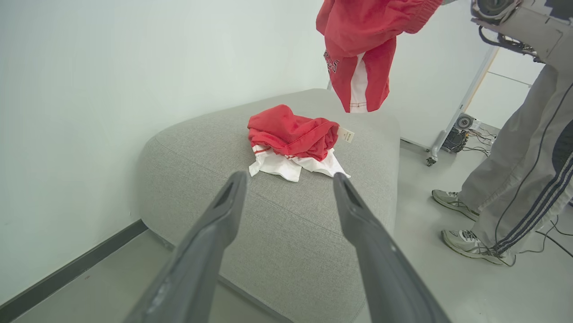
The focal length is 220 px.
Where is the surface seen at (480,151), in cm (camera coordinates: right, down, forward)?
(195.6, -20.0, 213.1)

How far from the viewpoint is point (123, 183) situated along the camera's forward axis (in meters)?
0.499

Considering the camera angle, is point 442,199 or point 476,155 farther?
point 476,155

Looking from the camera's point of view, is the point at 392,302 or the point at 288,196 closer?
the point at 392,302

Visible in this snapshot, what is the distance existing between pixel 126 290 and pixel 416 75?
1.870 m

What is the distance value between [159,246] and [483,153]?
2813mm

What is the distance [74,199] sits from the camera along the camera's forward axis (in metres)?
0.413

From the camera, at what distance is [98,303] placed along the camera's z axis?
442 millimetres

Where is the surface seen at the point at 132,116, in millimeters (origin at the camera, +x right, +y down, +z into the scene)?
(-330, -118, 455)

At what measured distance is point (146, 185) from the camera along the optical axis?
0.448 m

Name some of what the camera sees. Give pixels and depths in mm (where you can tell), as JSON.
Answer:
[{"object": "garment", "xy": [292, 139], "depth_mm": 372}, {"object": "wheeled stand", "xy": [447, 134]}, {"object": "seat", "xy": [287, 224], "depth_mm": 357}]

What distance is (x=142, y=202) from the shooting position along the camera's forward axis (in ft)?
1.556

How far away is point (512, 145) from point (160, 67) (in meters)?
1.213

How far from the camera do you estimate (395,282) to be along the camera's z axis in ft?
0.232

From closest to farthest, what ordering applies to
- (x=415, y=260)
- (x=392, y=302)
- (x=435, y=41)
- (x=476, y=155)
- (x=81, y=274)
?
(x=392, y=302), (x=81, y=274), (x=415, y=260), (x=435, y=41), (x=476, y=155)

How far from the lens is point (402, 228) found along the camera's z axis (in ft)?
2.910

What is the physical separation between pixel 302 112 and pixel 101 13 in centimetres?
51.0

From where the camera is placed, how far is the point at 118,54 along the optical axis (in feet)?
1.257
